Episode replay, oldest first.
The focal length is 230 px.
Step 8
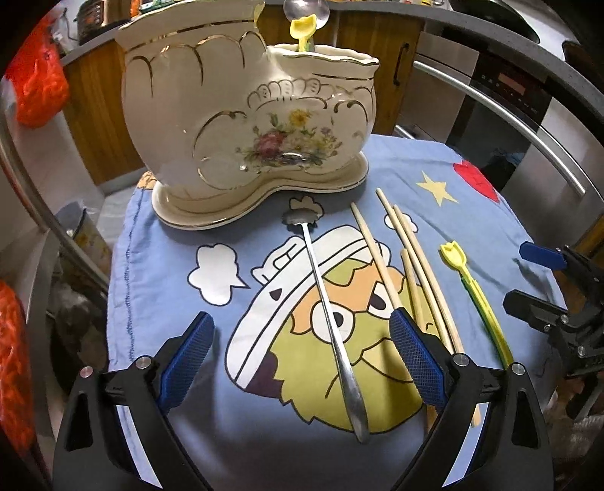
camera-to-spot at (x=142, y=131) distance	87 mm
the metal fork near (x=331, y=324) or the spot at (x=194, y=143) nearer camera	the spot at (x=194, y=143)
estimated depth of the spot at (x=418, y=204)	202 mm
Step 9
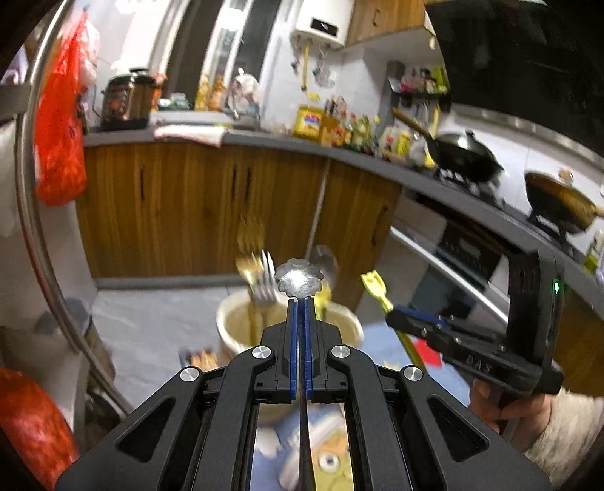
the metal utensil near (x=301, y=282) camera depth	137 mm
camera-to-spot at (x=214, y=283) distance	1159 mm
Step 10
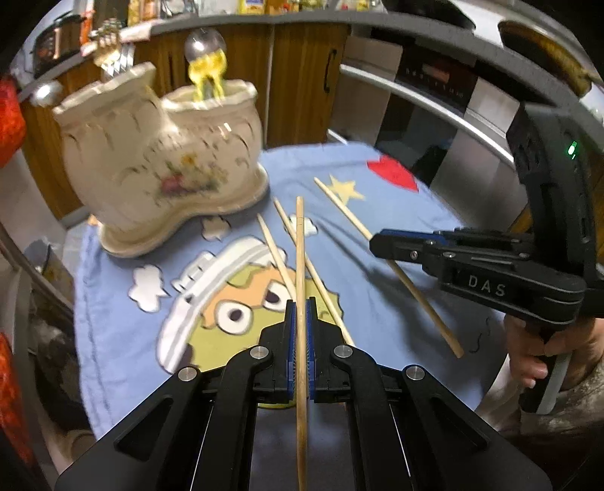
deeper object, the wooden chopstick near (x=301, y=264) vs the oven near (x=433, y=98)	the oven
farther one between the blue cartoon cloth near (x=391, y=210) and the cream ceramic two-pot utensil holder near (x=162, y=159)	the blue cartoon cloth
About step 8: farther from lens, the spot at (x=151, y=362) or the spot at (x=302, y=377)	the spot at (x=302, y=377)
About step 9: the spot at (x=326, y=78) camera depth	1289 mm
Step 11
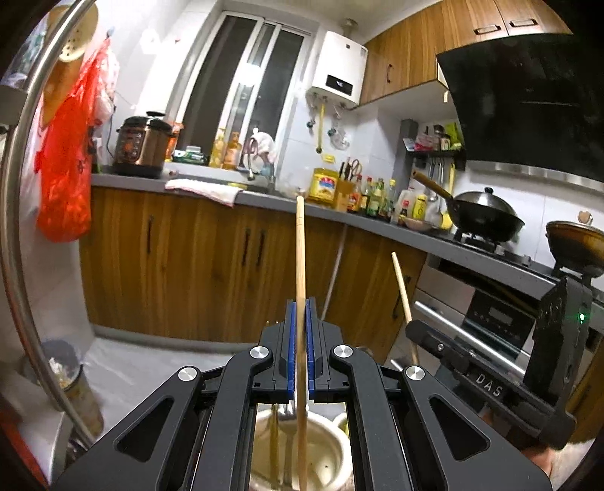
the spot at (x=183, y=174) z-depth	1217 mm
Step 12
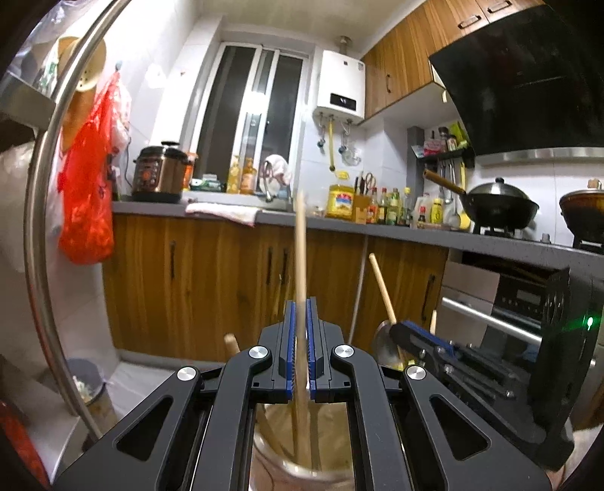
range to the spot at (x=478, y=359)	124 mm
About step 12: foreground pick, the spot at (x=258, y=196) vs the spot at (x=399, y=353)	the spot at (x=399, y=353)
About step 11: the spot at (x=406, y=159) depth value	1334 mm
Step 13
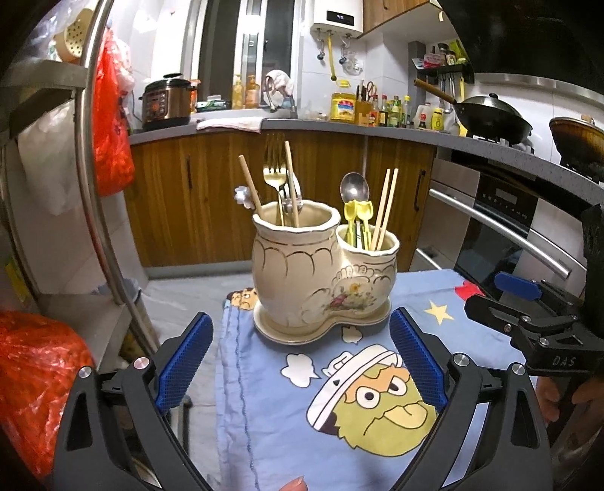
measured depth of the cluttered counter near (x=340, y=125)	948 mm
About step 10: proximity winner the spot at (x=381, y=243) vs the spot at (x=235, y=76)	the spot at (x=381, y=243)
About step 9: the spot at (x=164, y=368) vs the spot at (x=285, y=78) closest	the spot at (x=164, y=368)
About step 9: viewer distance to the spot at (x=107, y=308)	815 mm
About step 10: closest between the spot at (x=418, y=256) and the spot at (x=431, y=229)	the spot at (x=418, y=256)
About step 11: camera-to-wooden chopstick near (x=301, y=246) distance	164 mm
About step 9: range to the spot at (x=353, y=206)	906 mm
